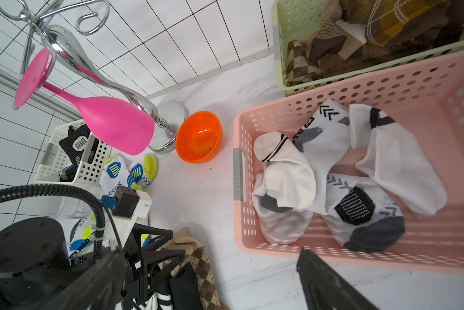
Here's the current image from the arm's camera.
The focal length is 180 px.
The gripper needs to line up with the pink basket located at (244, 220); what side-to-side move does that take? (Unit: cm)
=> 5.0 centimeters right.
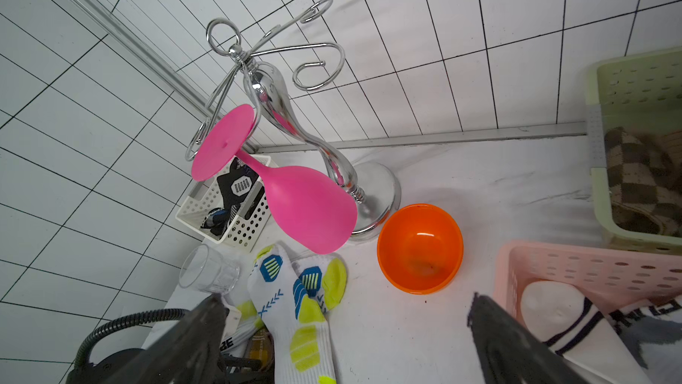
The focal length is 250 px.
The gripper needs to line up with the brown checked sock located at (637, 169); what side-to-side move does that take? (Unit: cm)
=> 31.0 centimeters right.
